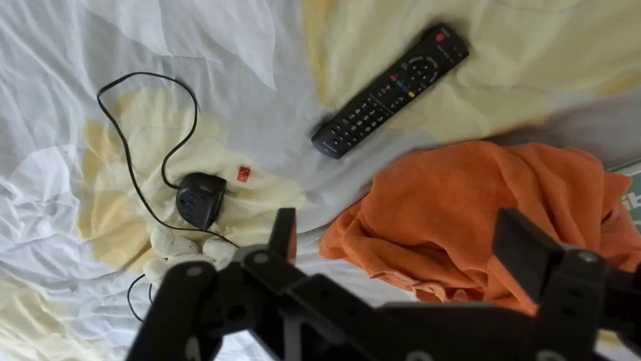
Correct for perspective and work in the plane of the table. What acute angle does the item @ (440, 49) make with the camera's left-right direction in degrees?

46

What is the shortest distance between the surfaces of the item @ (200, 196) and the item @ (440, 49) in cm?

16.6

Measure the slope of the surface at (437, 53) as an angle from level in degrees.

9

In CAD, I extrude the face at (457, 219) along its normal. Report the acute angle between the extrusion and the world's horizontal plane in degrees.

67

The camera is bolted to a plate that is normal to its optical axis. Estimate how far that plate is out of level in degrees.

33

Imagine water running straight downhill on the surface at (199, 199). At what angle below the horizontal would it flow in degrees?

10

